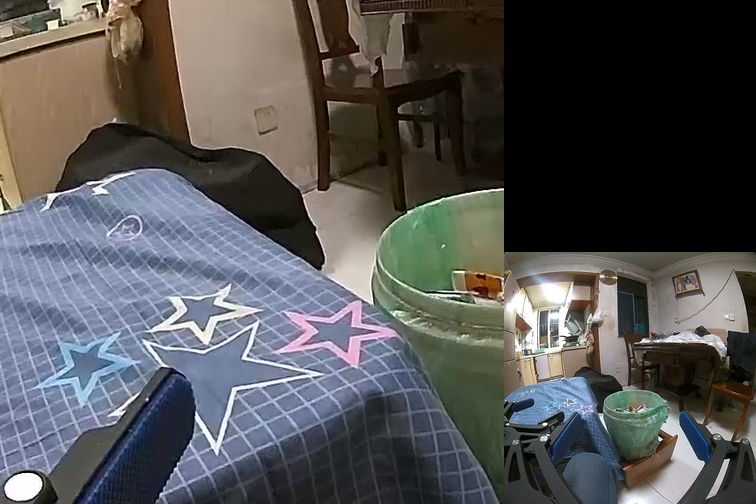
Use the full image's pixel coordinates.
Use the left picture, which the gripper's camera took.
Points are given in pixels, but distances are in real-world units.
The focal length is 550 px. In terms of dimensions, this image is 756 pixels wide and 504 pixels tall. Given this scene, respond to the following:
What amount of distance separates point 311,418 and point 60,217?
0.45 metres

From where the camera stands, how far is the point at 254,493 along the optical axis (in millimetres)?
244

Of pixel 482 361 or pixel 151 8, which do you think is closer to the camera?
pixel 482 361

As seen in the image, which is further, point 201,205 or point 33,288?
point 201,205

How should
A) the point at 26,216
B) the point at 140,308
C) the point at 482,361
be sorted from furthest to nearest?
the point at 26,216 → the point at 140,308 → the point at 482,361

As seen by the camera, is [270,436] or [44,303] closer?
[270,436]

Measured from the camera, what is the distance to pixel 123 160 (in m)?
1.59

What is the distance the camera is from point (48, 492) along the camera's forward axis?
76 mm

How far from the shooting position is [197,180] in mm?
1462

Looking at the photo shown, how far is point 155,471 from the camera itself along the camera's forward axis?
10.0cm

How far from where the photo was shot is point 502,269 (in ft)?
1.71

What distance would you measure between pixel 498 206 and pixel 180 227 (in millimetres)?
319

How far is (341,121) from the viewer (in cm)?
206.6

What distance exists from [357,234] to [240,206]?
405mm

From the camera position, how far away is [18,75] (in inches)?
65.20

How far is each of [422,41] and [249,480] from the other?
1.19 meters

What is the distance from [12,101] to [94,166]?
0.43m

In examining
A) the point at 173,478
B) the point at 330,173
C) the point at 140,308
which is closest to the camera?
the point at 173,478

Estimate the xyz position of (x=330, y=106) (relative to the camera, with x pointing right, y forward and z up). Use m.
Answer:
(0.285, 1.999, 0.550)

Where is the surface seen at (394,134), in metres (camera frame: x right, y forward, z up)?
(0.452, 1.676, 0.378)

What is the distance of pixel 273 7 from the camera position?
1808 millimetres

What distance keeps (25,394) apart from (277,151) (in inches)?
68.59

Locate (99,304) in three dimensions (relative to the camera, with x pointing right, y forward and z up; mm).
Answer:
(-119, 405, -40)
